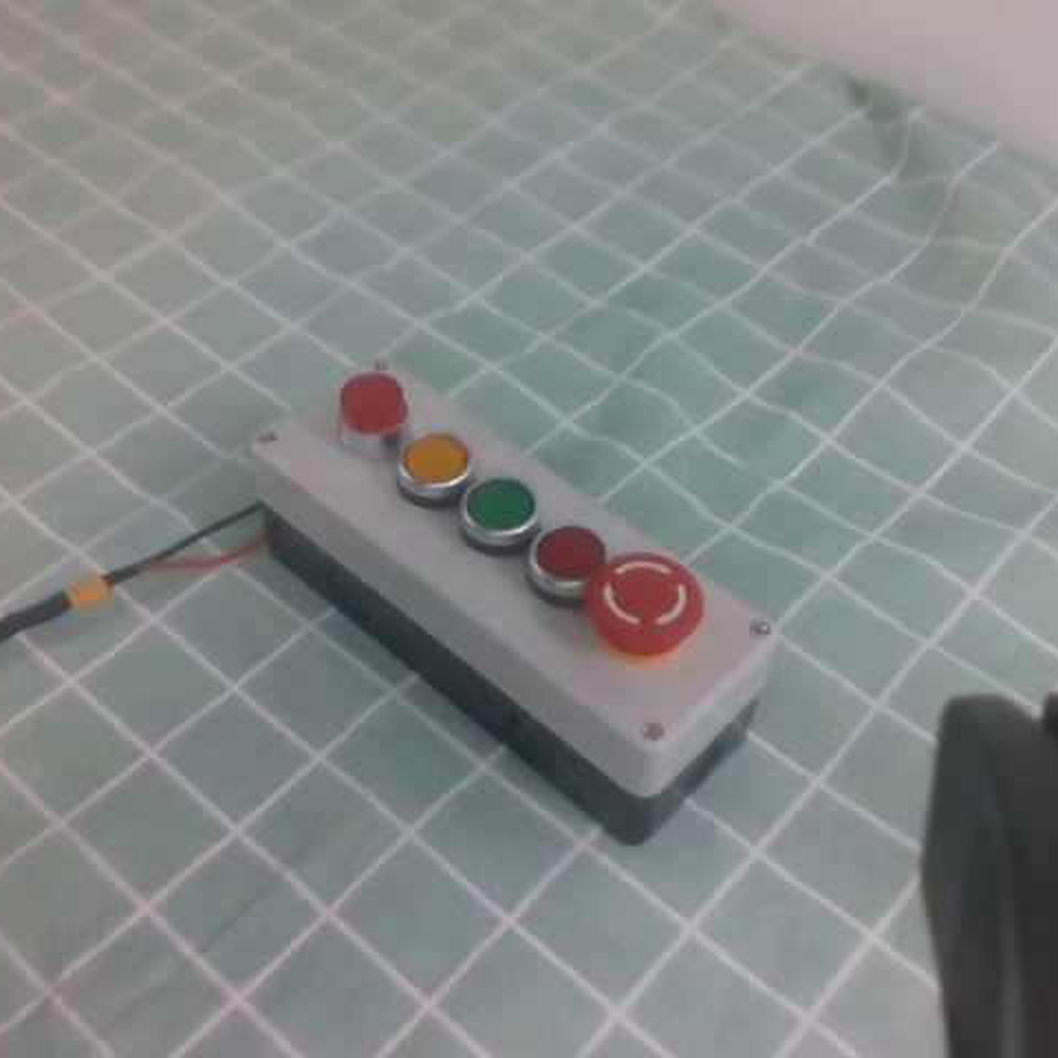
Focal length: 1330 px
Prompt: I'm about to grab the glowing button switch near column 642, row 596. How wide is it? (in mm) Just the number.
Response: 37

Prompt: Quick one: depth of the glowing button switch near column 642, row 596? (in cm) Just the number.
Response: 44.7

